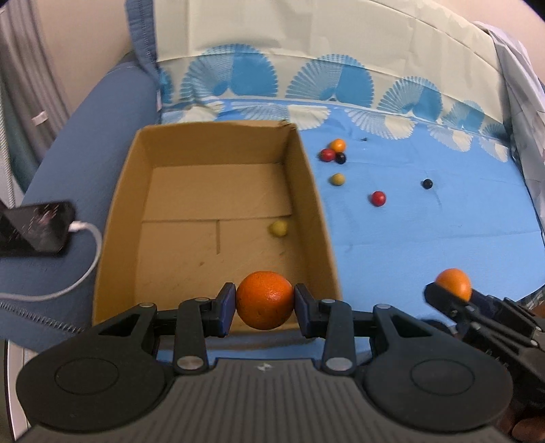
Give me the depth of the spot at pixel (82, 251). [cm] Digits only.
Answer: 25
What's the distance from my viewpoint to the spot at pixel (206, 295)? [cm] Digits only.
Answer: 36
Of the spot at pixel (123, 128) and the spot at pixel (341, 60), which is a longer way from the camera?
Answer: spot at pixel (341, 60)
